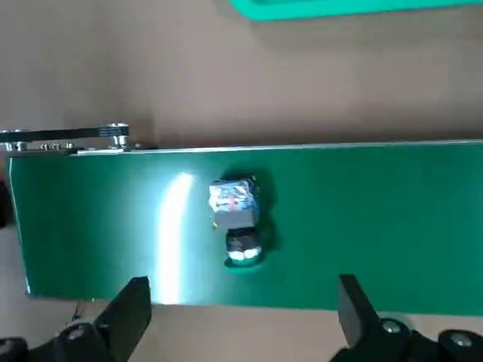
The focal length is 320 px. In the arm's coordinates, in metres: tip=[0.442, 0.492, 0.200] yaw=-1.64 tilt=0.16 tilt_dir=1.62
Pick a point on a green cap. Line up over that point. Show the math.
Green cap: pixel (244, 262)
Spot straight below the gripper: (278, 208)
Error right in the image ≈ -0.028 m
Error up in the image ≈ -0.047 m
Image right, in the arm's axes = (cos(yaw), sin(yaw)) = (cos(-1.64), sin(-1.64)) = (-0.069, -0.998)
Image up, in the arm's axes = (-sin(yaw), cos(yaw)) = (0.998, -0.069)
Move = error right × image right + error up × image up = -0.028 × (-0.069, -0.998) + (-0.047) × (0.998, -0.069) = (-0.045, 0.031) m
Target = tip + move = (0.442, 0.492) + (-0.045, 0.031) = (0.397, 0.523) m
Length of the move = √((-0.045)² + 0.031²) = 0.055 m
Already lined up (within 0.02 m)? 0.055 ≥ 0.02, so no
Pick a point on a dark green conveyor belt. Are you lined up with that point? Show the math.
Dark green conveyor belt: pixel (395, 223)
Spot straight below the gripper: (278, 208)
Error right in the image ≈ 0.099 m
Error up in the image ≈ -0.010 m
Image right, in the arm's axes = (cos(yaw), sin(yaw)) = (cos(-1.64), sin(-1.64)) = (-0.069, -0.998)
Image up, in the arm's axes = (-sin(yaw), cos(yaw)) = (0.998, -0.069)
Move = error right × image right + error up × image up = 0.099 × (-0.069, -0.998) + (-0.010) × (0.998, -0.069) = (-0.017, -0.098) m
Target = tip + move = (0.442, 0.492) + (-0.017, -0.098) = (0.425, 0.394) m
Length of the move = √((-0.017)² + (-0.098)²) = 0.099 m
Lined up (within 0.02 m)? 0.099 ≥ 0.02, so no
